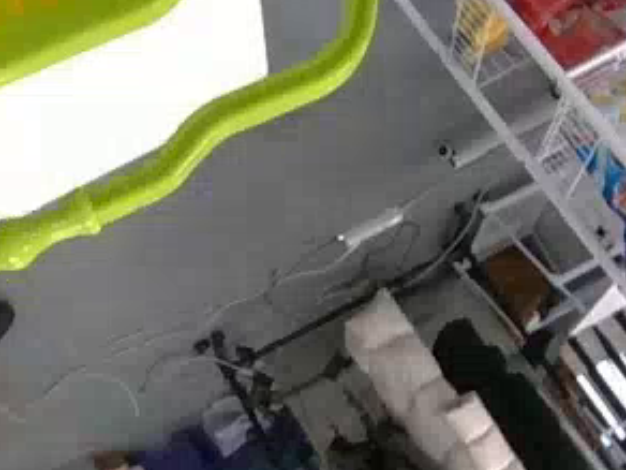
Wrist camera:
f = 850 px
Q: Tell me if the point at (275, 63) is beyond 1.6 m from the camera. Write 1 for yes and 0 for no.
A: 1
Q: Check whether the point at (236, 235) lies at a greater depth than the point at (91, 31). Write 1 for yes and 0 for no.
A: 1
Q: Need to know the nearer one: the point at (378, 395) or the point at (159, 136).
A: the point at (159, 136)
